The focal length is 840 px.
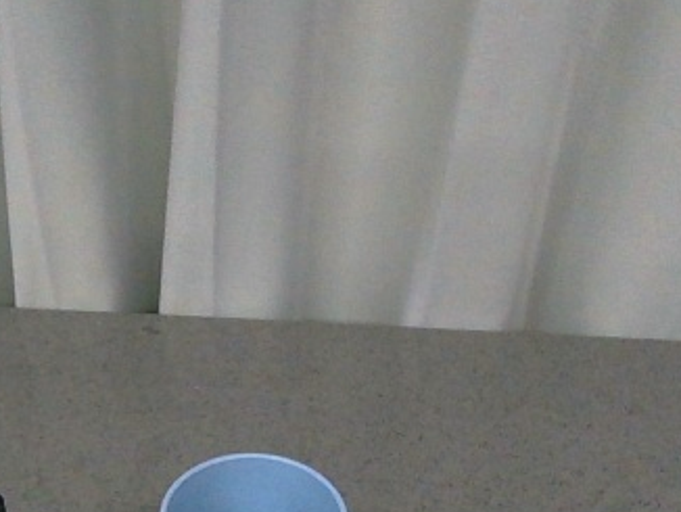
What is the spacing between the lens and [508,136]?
61.9 cm

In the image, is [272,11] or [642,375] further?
[642,375]

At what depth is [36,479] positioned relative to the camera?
485 mm

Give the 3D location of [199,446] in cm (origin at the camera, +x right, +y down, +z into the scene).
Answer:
(-9.1, 12.3, 52.6)

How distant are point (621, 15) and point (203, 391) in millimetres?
383

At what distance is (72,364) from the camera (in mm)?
606

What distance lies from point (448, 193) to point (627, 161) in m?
0.129

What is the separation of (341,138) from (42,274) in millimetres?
263

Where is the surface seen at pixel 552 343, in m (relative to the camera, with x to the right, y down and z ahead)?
(0.169, 0.072, 0.682)

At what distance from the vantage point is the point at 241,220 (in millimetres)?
650

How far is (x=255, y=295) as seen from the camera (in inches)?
26.94

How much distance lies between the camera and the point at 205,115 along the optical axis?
0.602m

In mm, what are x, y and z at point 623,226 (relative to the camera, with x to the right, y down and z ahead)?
(212, -20, 651)

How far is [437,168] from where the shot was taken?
645 mm

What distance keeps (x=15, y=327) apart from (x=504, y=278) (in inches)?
15.44

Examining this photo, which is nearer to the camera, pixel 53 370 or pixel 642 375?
pixel 53 370

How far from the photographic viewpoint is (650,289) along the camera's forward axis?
2.214 feet

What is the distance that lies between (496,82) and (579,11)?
0.222 feet

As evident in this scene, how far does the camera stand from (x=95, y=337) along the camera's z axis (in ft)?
2.110

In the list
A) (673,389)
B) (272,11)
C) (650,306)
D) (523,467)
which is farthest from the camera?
(650,306)

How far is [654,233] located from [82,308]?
45.5 centimetres

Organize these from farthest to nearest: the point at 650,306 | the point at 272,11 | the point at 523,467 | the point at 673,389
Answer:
the point at 650,306 → the point at 673,389 → the point at 272,11 → the point at 523,467

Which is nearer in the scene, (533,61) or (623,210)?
(533,61)
